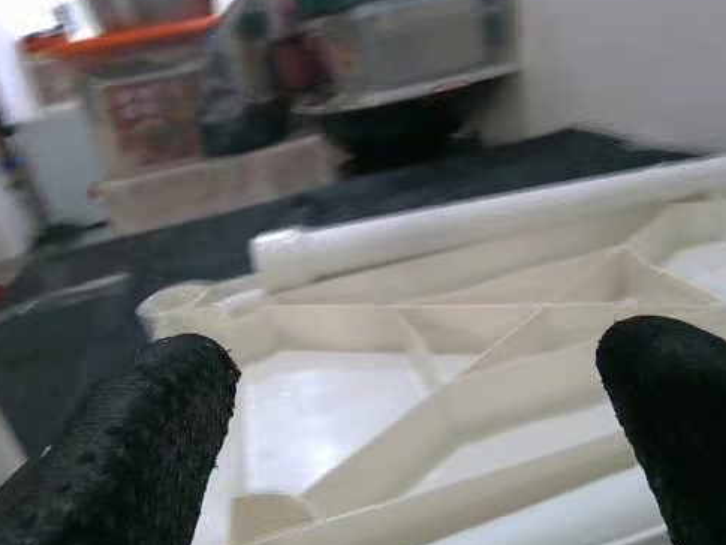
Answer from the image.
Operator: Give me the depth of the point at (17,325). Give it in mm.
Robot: 575
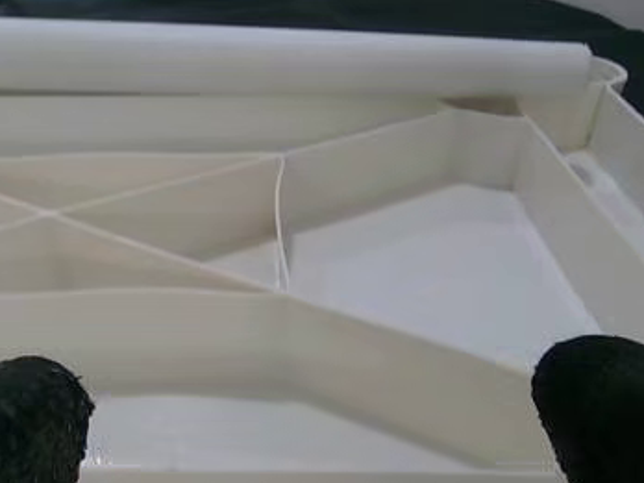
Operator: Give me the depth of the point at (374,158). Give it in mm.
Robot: 323
